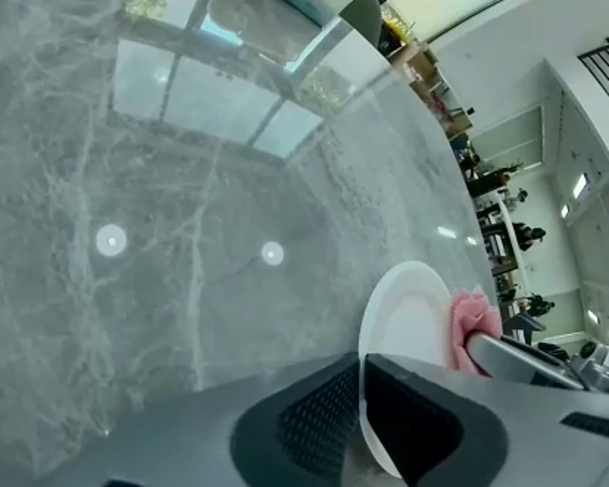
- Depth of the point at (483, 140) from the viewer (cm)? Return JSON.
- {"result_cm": 377}
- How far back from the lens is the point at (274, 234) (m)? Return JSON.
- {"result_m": 0.11}
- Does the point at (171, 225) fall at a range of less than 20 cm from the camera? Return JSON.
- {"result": true}
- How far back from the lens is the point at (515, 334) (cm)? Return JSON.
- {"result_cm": 190}
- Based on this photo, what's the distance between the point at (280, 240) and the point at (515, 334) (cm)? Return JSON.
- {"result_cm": 344}
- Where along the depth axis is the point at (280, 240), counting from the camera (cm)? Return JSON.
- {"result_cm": 11}
